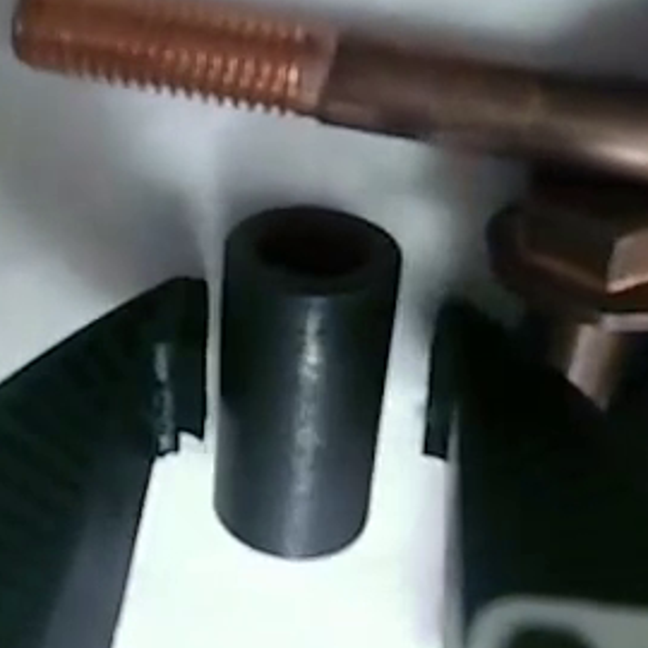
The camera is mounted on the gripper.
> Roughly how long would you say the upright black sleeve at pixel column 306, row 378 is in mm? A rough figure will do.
36 mm
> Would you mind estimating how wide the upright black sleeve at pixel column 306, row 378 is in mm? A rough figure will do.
16 mm
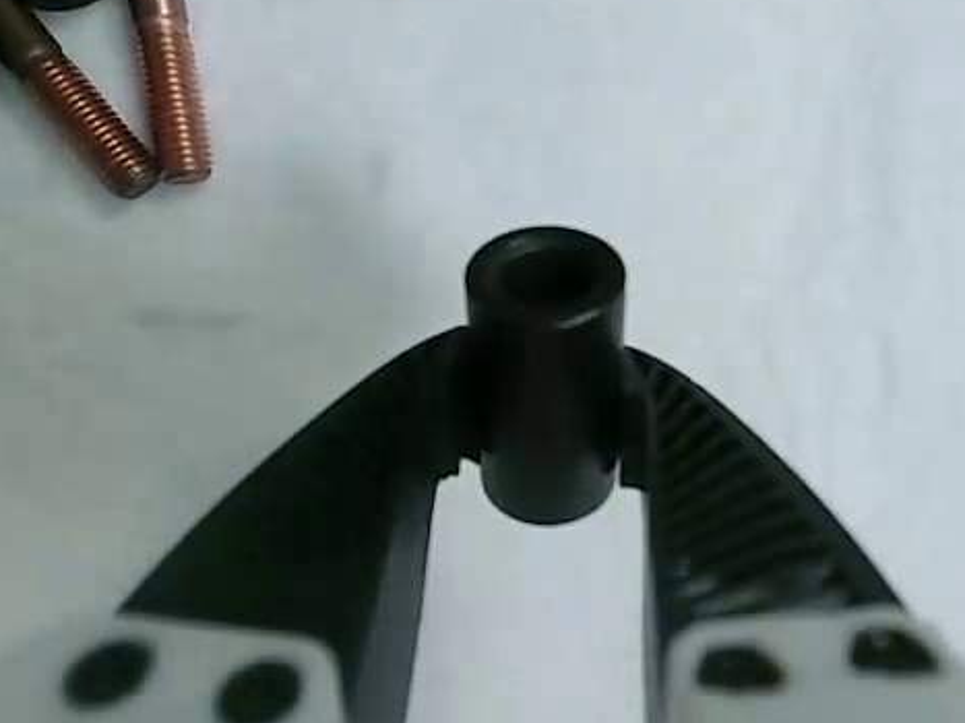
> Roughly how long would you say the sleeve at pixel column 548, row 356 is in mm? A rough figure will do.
43 mm
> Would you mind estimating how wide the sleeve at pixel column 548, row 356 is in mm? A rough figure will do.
23 mm
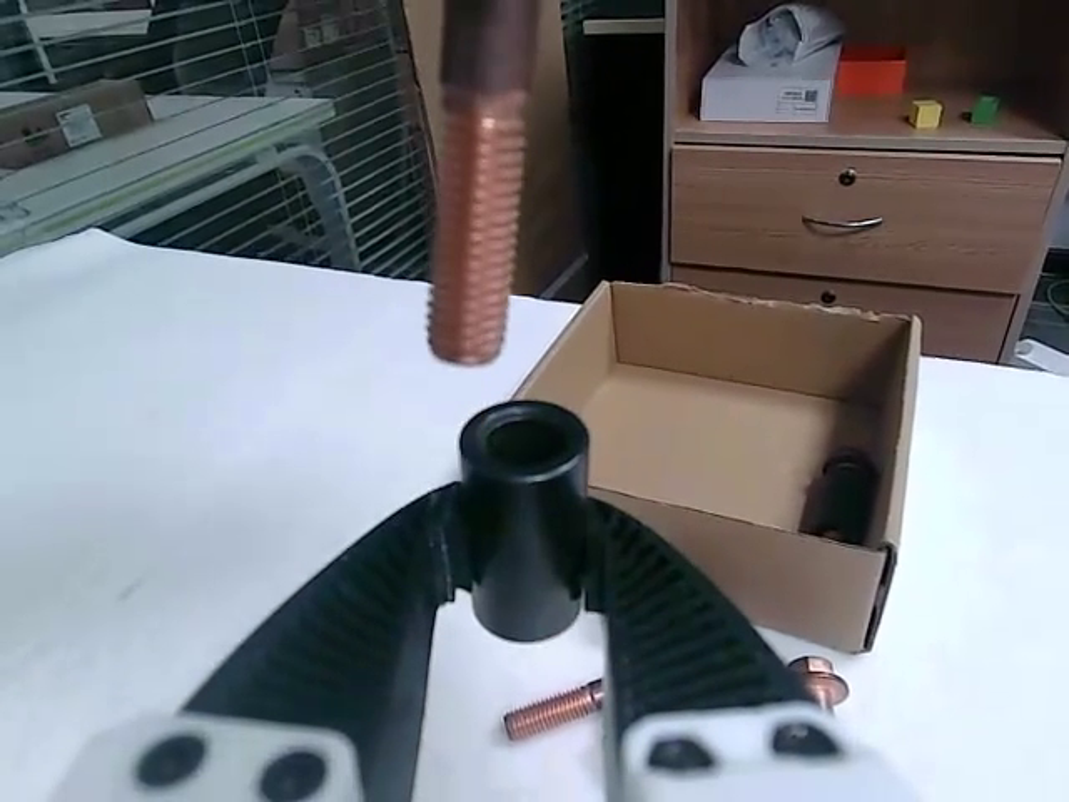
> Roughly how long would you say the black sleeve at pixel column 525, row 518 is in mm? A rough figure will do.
42 mm
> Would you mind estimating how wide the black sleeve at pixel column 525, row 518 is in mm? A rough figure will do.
21 mm
